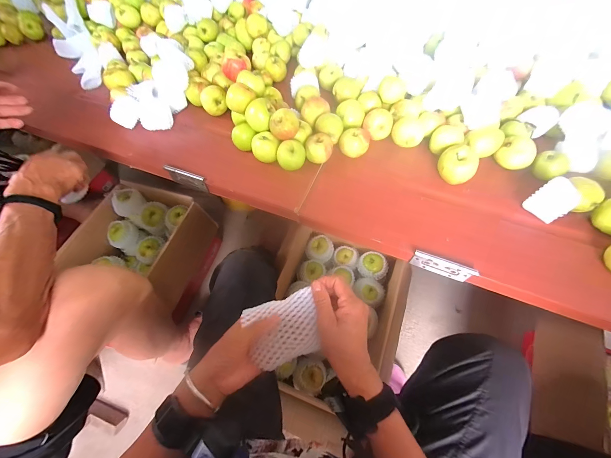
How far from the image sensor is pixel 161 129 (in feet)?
2.178

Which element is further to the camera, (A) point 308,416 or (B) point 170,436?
(A) point 308,416

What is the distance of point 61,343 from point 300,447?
35.6 cm

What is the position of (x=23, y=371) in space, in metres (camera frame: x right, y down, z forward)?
(-0.353, 0.178, 0.329)

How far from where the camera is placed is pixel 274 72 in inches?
28.54

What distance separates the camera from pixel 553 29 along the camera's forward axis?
0.632m

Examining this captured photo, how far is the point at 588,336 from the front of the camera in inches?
21.48

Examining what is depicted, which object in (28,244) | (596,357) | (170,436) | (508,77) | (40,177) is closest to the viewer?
(170,436)

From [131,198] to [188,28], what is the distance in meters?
0.570

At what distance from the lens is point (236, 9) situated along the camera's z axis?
854 millimetres

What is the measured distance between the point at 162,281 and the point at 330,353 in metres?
0.540

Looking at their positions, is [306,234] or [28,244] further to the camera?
[306,234]

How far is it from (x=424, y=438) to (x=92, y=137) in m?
0.836

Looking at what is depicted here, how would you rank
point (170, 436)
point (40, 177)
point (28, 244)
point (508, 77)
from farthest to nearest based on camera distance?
point (508, 77), point (40, 177), point (28, 244), point (170, 436)

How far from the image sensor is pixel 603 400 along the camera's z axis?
481 millimetres

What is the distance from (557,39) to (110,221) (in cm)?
126.5

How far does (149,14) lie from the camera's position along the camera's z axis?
891 mm

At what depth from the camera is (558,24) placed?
632 millimetres

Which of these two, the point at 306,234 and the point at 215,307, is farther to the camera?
the point at 306,234

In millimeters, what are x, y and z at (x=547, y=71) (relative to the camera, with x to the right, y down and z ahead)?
(557, -363, 606)

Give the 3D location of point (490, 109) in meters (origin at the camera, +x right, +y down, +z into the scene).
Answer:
(0.397, -0.256, 0.565)

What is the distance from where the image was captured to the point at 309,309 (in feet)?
1.101

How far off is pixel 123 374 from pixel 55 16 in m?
1.195
